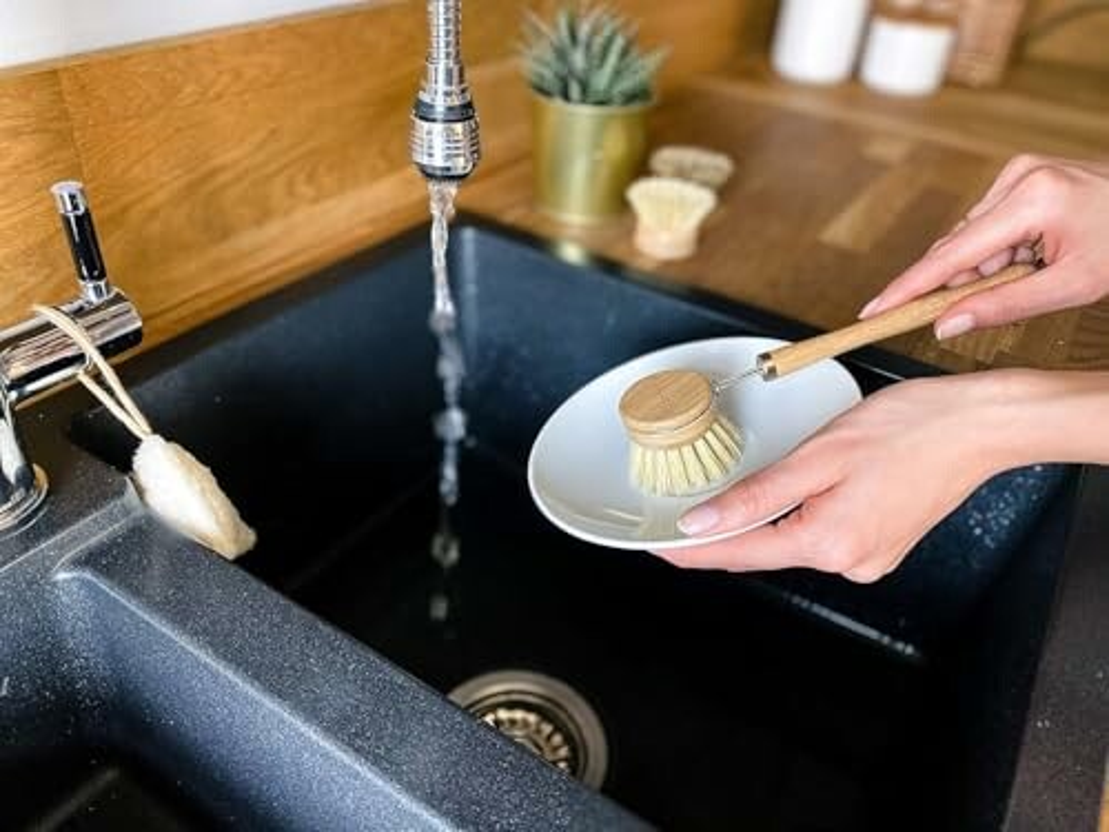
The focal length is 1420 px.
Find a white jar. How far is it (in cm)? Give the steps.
Location: (908, 54)
Endpoints: (859, 72), (954, 38)
Size in pixels = √((954 - 859)² + (72 - 38)²) = 101 px
Real size ≈ 9.2 cm
Distance from the camera = focal length × real size / size in pixels = 1420 × 9.2 / 101 = 129.3 cm
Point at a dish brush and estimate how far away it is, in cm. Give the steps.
Location: (695, 398)
Endpoints: (628, 469), (1028, 265)
Size in pixels = √((1028 - 628)² + (469 - 265)²) = 449 px
Real size ≈ 24.9 cm
Distance from the camera = focal length × real size / size in pixels = 1420 × 24.9 / 449 = 78.7 cm
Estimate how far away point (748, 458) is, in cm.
83.0
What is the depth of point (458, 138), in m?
0.758
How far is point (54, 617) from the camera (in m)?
0.727
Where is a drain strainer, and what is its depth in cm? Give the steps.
Location: (540, 719)
Endpoints: (471, 680), (606, 759)
Size in pixels = √((606 - 471)² + (759 - 680)²) = 156 px
Real size ≈ 9.8 cm
Distance from the camera = focal length × real size / size in pixels = 1420 × 9.8 / 156 = 89.2 cm
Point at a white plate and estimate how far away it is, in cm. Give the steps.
Location: (599, 440)
Endpoints: (533, 498), (843, 369)
Size in pixels = √((843 - 533)² + (498 - 369)²) = 336 px
Real size ≈ 19.7 cm
Distance from the camera = focal length × real size / size in pixels = 1420 × 19.7 / 336 = 83.3 cm
